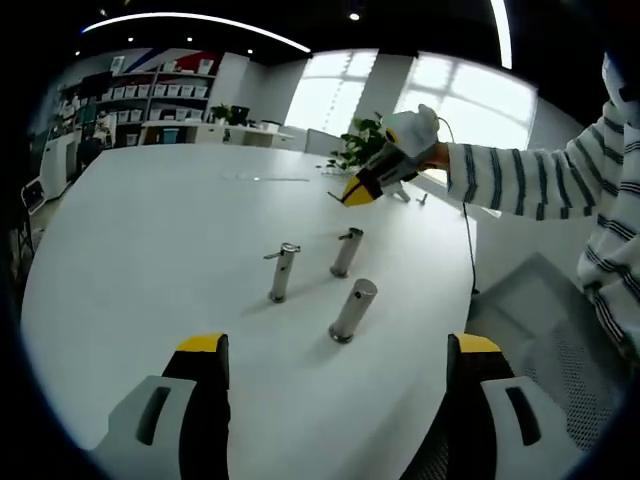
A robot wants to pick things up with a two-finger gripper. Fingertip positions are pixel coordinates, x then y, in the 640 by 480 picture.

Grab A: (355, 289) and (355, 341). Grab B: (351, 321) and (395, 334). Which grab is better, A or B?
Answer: A

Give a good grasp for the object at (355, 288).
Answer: [[317, 305], [383, 316]]

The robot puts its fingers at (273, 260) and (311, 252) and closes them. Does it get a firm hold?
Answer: No

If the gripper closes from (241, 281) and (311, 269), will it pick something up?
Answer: Yes

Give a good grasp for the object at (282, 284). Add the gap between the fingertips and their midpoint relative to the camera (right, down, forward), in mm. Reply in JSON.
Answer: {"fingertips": [[265, 266], [298, 281]], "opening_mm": 35, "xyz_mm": [-49, 27, 192]}

